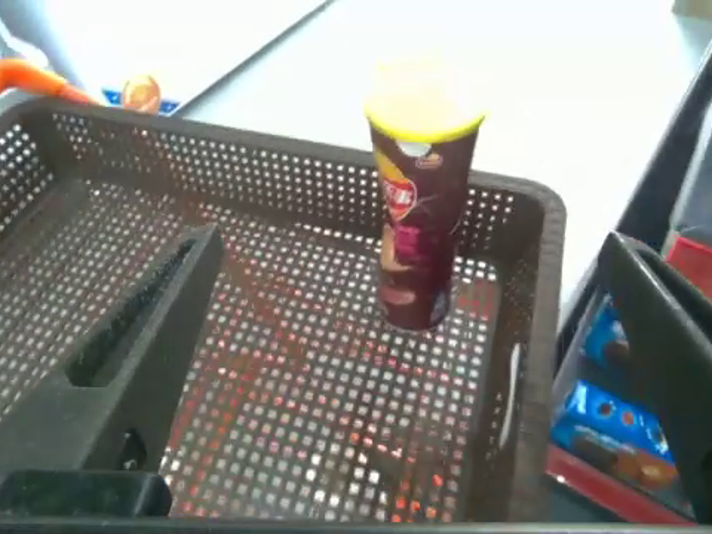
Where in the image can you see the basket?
(269,149)

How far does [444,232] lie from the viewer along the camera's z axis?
308 millimetres

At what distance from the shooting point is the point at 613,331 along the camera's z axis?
0.63m

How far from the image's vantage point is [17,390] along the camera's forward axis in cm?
40.2

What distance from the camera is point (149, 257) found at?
18.87 inches

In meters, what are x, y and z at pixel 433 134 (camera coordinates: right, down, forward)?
(0.040, -0.067, 0.246)

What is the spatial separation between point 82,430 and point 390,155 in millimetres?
216

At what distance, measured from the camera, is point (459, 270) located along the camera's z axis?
0.45 meters

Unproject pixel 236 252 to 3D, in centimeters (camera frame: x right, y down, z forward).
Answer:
(-11.5, -1.4, 47.5)

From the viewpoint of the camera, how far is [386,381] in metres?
0.39

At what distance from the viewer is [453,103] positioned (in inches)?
10.15

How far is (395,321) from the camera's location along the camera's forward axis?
0.40 meters
